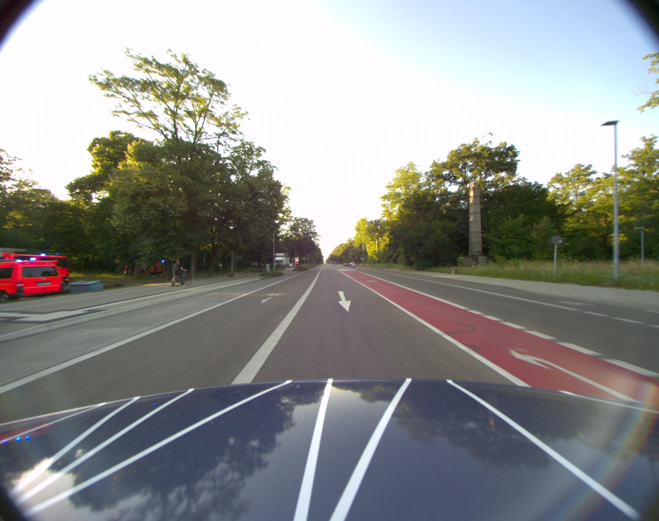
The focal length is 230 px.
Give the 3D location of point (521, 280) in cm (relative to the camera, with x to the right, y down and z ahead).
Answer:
(1414, 132, 1716)

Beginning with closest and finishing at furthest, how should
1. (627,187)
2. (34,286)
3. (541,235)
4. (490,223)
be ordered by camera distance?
(34,286) < (541,235) < (490,223) < (627,187)

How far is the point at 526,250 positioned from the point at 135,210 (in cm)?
3928

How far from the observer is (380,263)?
71.8 metres

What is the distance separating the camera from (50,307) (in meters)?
8.86

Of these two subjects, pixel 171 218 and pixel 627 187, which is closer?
pixel 171 218

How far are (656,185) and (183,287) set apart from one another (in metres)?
59.8

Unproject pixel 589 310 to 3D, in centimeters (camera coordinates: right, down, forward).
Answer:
(871, 161, 780)

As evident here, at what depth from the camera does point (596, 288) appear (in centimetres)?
1239

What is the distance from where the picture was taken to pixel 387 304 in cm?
852

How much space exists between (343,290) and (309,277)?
501 inches

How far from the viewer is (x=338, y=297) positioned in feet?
35.2

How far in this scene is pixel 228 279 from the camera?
2237 cm

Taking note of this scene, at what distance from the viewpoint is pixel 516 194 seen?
1154 inches

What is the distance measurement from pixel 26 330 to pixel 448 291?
52.2 ft

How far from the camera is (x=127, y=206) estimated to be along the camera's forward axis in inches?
726

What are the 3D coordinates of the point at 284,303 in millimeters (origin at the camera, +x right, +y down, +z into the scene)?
(-1970, 1692, 9781)

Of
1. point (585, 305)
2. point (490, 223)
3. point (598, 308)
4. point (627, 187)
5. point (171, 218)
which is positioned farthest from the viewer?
point (627, 187)

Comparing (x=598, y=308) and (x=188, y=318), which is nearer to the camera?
(x=188, y=318)

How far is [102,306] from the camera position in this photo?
30.0ft

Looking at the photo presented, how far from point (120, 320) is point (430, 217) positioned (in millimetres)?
33326

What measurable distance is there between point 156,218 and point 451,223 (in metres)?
33.6
